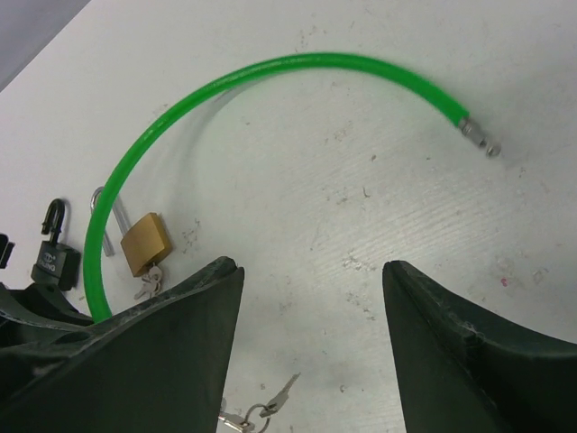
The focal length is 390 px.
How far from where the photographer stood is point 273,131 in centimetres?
35.7

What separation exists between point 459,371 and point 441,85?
260mm

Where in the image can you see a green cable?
(299, 61)

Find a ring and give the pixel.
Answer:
(258, 410)

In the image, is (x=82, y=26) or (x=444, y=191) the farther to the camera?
(x=82, y=26)

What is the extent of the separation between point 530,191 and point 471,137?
0.05 meters

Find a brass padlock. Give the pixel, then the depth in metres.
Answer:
[141,243], 0.420 metres

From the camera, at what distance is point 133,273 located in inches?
16.73

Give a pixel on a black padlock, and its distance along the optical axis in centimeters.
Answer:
(56, 263), 48.3 centimeters

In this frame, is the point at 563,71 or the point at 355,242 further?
the point at 355,242

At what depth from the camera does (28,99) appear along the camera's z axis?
0.58 m

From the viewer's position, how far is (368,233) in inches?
11.98

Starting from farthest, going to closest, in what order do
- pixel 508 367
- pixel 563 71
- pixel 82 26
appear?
1. pixel 82 26
2. pixel 563 71
3. pixel 508 367

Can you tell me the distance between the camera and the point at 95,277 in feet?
1.40

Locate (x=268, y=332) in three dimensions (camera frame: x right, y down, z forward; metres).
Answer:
(-0.017, 0.102, 0.348)

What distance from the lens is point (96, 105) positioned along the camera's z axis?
1.639 ft

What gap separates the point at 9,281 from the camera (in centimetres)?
58.1

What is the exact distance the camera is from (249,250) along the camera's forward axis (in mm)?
364

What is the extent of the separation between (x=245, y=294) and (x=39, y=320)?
0.16 m

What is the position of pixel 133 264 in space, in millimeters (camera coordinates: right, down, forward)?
(-161, 51, 424)

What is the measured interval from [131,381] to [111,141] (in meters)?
0.47
